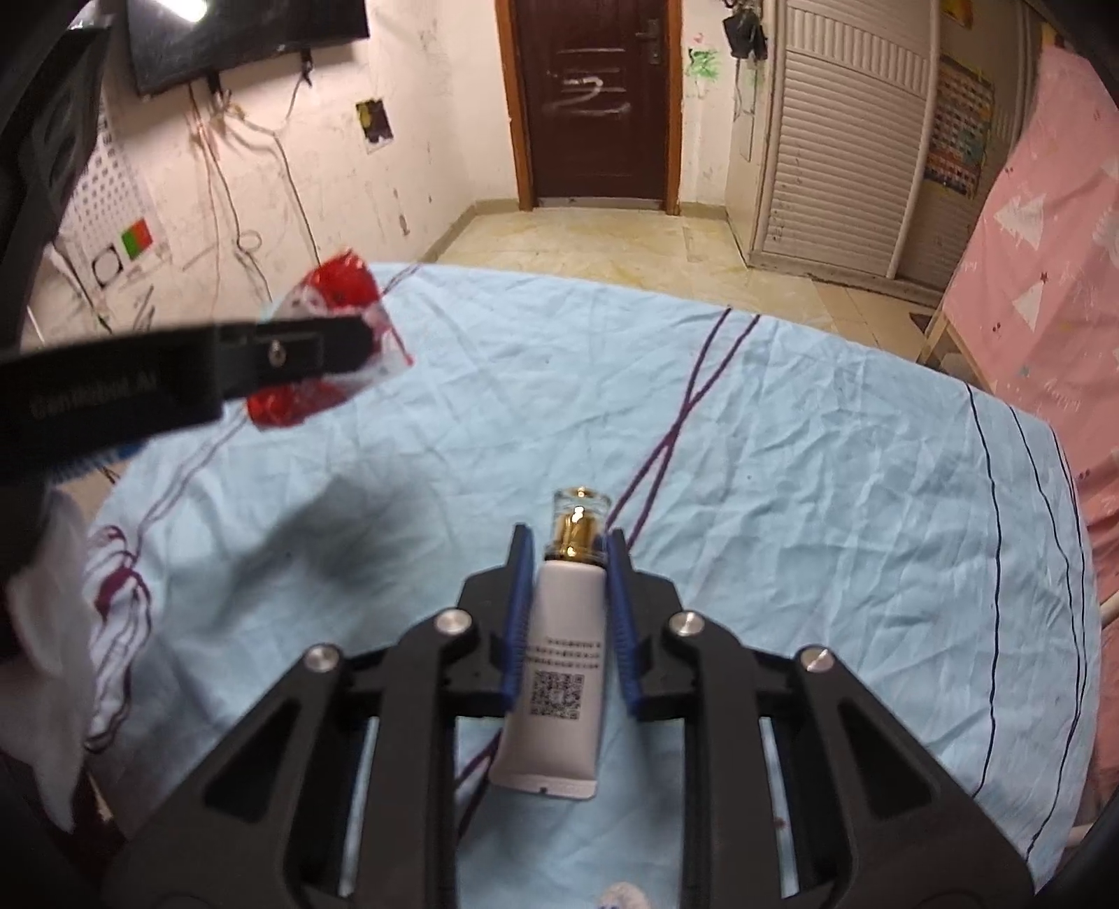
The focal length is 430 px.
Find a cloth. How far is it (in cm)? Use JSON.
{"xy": [829, 494], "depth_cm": 14.2}
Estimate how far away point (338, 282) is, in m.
0.125
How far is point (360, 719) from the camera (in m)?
0.063
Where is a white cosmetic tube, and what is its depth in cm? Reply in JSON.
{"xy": [553, 727], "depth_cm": 8.8}
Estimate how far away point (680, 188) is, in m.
2.022
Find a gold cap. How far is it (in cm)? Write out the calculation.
Location: (580, 509)
Endpoints: (555, 521), (602, 527)
Apparent size = √((602 - 555)² + (527 - 521)²) = 47 px
True size ≈ 1.3 cm
Depth = focal length × true size / apparent size = 430 × 1.3 / 47 = 11.9 cm
